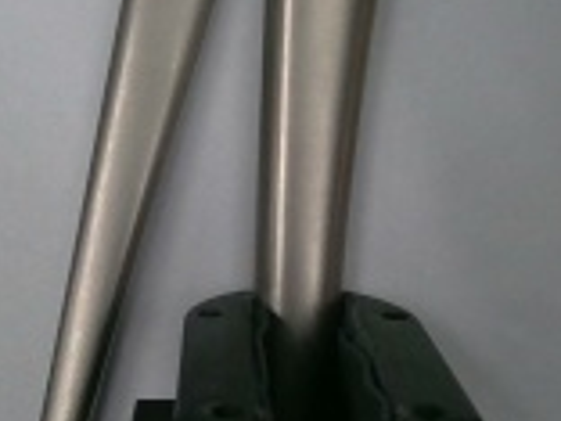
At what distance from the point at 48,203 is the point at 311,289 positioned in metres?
0.037

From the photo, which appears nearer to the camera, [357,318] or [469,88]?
[357,318]

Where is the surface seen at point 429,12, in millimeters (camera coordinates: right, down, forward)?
(19, -25, 105)

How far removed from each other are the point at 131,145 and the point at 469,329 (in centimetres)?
5.1

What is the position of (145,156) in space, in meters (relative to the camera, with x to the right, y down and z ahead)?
(-0.018, -0.007, 0.102)

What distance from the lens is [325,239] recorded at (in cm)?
10.0

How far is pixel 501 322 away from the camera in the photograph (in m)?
0.107

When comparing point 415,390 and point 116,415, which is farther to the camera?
point 116,415

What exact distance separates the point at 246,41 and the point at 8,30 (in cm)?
3.1

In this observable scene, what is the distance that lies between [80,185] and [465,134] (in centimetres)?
5.1

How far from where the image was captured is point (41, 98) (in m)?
0.102

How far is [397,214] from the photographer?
10.6 centimetres

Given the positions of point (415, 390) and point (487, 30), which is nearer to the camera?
point (415, 390)

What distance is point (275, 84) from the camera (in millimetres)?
102

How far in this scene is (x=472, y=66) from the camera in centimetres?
10.6

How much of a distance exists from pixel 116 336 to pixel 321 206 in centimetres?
3.2

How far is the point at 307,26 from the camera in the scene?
101 millimetres

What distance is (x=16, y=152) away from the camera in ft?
0.333

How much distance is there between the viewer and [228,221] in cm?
10.4

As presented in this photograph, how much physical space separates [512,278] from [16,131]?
0.069 metres

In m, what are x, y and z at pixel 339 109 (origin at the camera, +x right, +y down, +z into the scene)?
(0.007, -0.013, 0.103)
